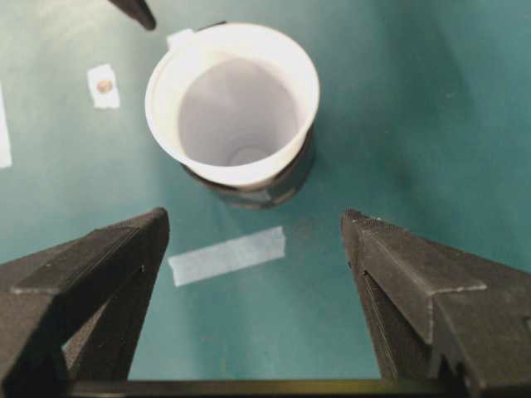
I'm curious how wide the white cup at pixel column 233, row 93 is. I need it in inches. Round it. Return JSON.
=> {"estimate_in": 3}
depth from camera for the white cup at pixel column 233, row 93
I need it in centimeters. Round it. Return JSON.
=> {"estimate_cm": 29}
